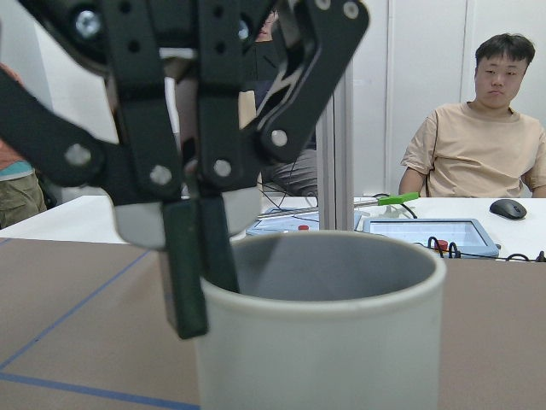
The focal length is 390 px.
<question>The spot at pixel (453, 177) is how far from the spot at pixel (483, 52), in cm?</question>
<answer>Roughly 49.9cm in a straight line.</answer>
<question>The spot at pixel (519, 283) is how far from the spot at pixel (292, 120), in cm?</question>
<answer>Roughly 63.5cm in a straight line.</answer>
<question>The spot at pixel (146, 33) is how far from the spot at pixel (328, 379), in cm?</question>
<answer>Roughly 9.9cm in a straight line.</answer>
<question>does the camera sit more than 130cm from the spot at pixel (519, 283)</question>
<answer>No</answer>
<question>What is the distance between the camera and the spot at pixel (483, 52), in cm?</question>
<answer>154.1cm from the camera.</answer>
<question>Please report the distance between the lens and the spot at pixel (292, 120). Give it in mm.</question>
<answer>About 123mm.</answer>
